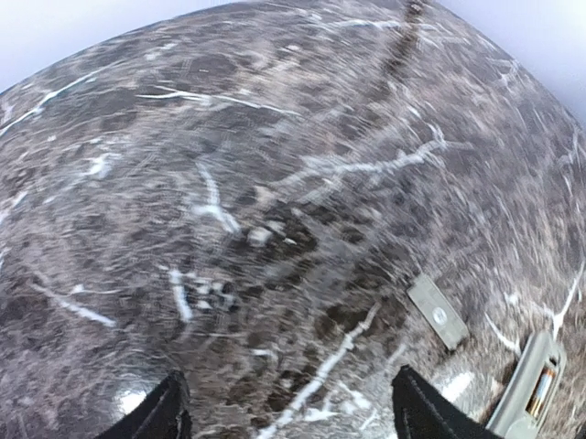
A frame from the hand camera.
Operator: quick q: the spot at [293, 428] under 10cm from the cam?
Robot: no
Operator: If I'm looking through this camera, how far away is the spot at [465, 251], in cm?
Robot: 23.6
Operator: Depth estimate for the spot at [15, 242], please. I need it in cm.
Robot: 20.2
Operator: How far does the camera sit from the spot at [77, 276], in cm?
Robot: 19.8
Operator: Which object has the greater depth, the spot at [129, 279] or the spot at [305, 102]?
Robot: spot at [305, 102]
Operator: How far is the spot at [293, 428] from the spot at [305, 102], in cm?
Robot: 28.1
